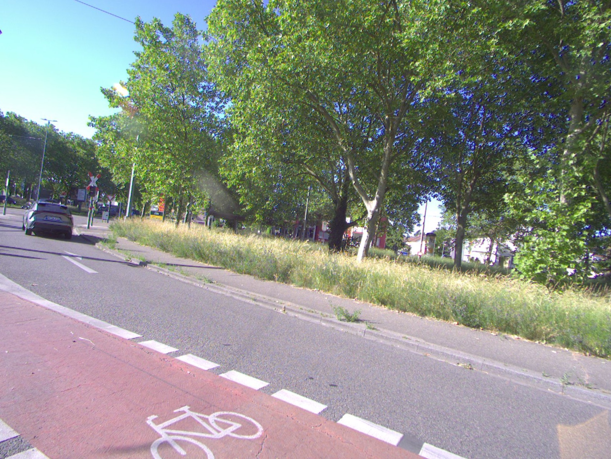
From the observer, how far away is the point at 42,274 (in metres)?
8.49

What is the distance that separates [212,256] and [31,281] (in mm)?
6712

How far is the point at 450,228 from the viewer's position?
165 feet

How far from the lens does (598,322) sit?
7382 mm

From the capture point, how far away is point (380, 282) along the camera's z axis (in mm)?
9780

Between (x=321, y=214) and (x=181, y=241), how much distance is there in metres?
47.3

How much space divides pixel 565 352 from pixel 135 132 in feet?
74.2

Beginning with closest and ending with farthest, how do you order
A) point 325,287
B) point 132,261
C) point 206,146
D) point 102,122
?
point 325,287 → point 132,261 → point 102,122 → point 206,146

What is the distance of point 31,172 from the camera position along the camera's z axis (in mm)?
68651

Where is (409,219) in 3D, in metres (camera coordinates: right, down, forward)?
(14.81, -1.28, 53.98)

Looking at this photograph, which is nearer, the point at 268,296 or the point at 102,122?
the point at 268,296

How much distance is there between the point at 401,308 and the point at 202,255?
27.1 feet

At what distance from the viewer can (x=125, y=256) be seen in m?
14.1

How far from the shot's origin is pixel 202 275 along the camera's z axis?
35.3 feet

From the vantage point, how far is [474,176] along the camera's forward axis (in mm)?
29191

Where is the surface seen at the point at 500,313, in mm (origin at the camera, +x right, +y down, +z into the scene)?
(4042, 1676, 7854)

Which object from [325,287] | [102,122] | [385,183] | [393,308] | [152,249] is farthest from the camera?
[102,122]

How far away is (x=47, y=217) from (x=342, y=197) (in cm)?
2061

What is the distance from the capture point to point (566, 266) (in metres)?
11.9

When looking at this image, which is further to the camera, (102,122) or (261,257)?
(102,122)

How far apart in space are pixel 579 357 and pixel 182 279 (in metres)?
9.36

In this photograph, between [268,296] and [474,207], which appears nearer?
[268,296]

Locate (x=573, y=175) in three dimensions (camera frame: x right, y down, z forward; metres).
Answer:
(7.96, -1.53, 11.38)
